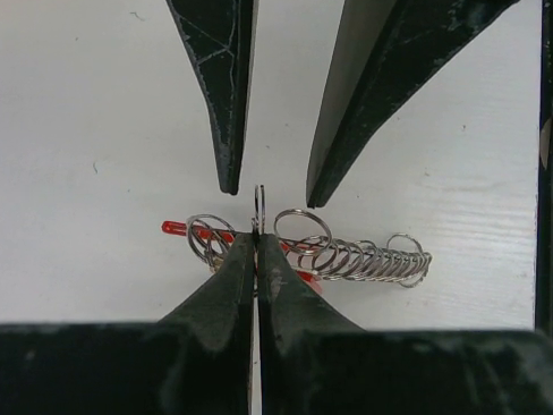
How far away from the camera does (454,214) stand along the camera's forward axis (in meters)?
0.28

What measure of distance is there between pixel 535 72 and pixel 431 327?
0.18 meters

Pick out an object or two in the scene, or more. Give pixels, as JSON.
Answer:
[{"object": "keyring", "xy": [352, 256]}]

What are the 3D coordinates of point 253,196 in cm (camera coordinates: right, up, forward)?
(-1.6, 0.8, 30.3)

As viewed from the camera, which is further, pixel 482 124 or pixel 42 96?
pixel 42 96

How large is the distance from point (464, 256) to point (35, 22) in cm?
40.2

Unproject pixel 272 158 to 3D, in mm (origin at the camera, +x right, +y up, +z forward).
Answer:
(-3, 34, 307)

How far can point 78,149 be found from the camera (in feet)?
1.12

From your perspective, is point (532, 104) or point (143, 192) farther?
point (143, 192)

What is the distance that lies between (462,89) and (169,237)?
22.3 centimetres

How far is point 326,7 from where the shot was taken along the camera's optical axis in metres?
0.33

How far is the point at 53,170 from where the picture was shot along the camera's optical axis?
0.34m

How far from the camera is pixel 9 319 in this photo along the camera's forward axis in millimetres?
320

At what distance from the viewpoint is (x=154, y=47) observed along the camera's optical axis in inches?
13.76

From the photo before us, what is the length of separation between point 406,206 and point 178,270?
0.16 m

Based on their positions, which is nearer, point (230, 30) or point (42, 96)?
point (230, 30)

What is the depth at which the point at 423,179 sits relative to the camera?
0.28 metres

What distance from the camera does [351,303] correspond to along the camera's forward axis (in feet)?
0.90
